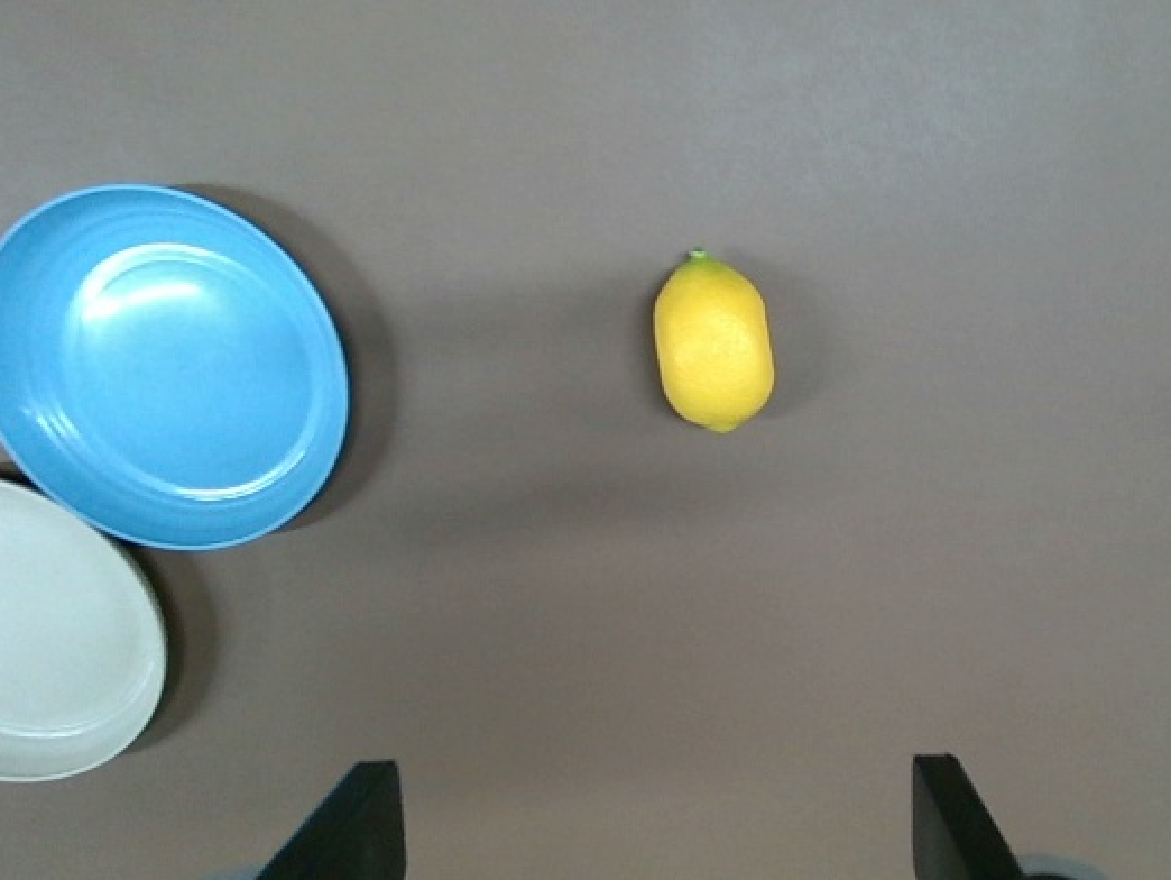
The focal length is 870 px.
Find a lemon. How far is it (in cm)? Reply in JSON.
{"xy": [714, 337], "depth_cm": 42.0}
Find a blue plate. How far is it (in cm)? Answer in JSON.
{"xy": [169, 369], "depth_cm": 47.8}
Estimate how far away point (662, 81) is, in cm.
44.1
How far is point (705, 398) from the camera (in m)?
0.43
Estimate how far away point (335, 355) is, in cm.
46.1
